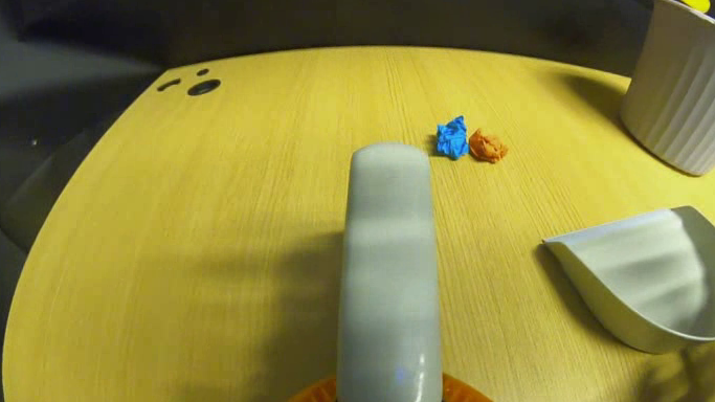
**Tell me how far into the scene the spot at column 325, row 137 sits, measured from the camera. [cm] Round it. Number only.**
34

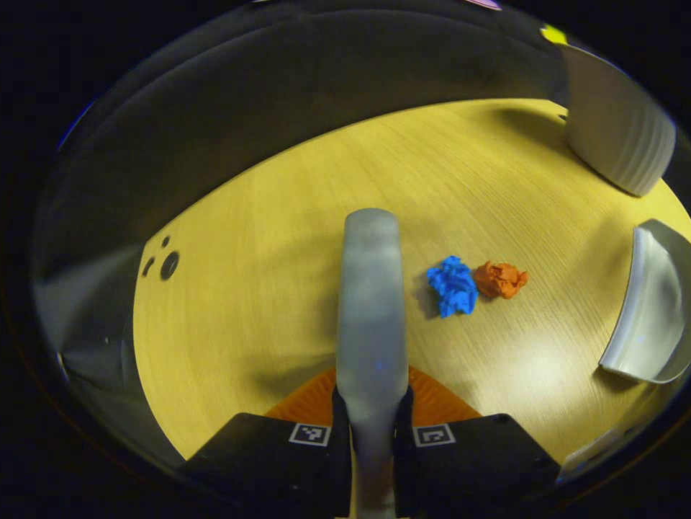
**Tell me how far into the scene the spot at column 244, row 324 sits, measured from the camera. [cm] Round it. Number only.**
19

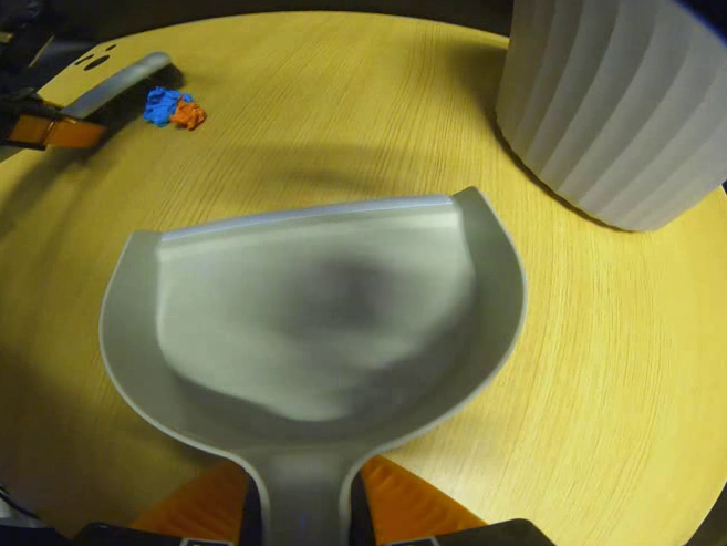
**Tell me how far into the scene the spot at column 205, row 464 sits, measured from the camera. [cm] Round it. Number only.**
15

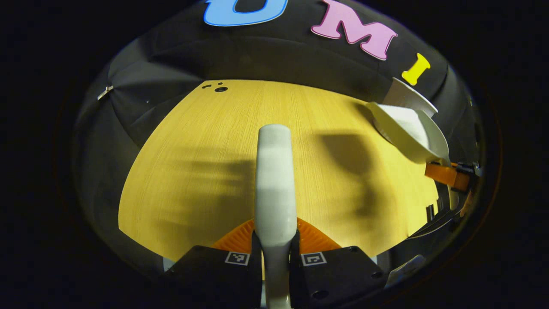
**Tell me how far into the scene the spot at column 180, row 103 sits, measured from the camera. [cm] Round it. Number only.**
38

